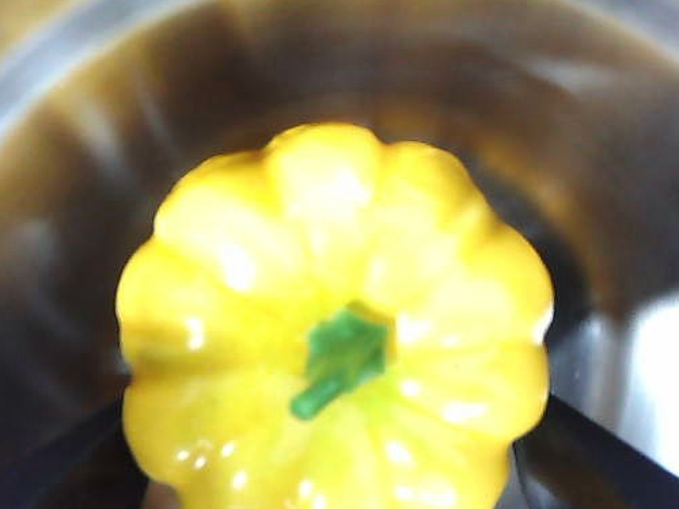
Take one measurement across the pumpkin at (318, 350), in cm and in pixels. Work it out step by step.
Real size ≈ 6.4 cm
Opposite edges: (122, 350), (545, 350)
Apparent size = 545 − 122 = 423 px
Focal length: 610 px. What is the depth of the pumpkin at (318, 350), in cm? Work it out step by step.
Distance from the camera = focal length × real size / apparent size = 610 × 6.4 / 423 = 9.2 cm
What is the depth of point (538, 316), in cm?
9.4
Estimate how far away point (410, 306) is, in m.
0.093
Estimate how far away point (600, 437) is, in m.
0.093
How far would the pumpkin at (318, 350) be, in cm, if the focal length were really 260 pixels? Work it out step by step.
Distance from the camera = focal length × real size / apparent size = 260 × 6.4 / 423 = 3.9 cm
